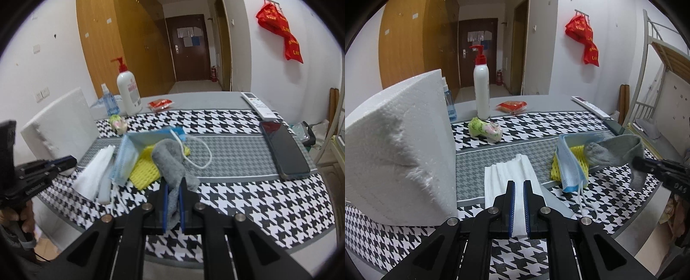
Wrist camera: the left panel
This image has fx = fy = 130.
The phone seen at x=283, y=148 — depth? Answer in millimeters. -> Around 190 mm.
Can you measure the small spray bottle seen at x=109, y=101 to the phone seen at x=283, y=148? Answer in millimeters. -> Just about 536 mm.
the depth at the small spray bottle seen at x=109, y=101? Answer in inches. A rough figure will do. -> The camera is 17 in from the small spray bottle seen at x=109, y=101.
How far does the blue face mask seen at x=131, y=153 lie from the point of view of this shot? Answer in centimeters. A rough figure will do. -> 21 cm from the camera.
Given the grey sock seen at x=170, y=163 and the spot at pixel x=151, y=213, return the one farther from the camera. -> Probably the grey sock seen at x=170, y=163.
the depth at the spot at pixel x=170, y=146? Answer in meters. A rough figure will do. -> I'd say 0.12 m.
